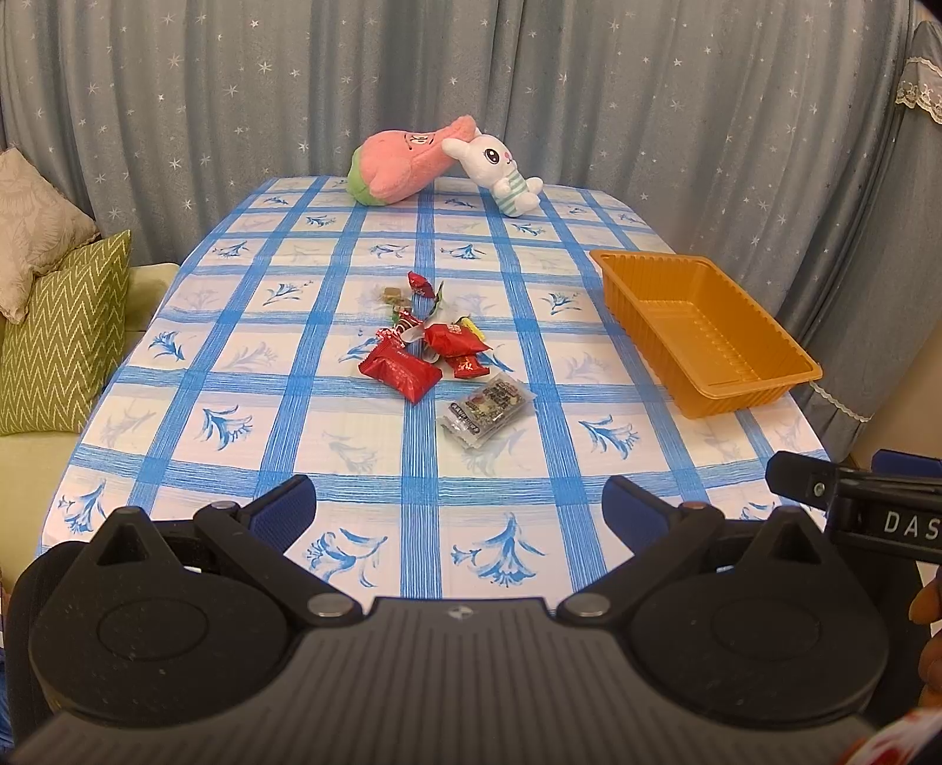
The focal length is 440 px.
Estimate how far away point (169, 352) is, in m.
0.411
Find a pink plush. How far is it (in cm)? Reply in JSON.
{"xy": [394, 163], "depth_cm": 66.0}
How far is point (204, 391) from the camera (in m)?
0.377
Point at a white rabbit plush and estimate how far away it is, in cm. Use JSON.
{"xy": [488, 163], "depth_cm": 65.9}
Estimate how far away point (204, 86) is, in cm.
71.2
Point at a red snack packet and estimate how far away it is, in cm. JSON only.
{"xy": [387, 365], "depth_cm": 39.4}
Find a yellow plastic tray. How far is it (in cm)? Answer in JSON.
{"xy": [711, 343], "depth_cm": 51.1}
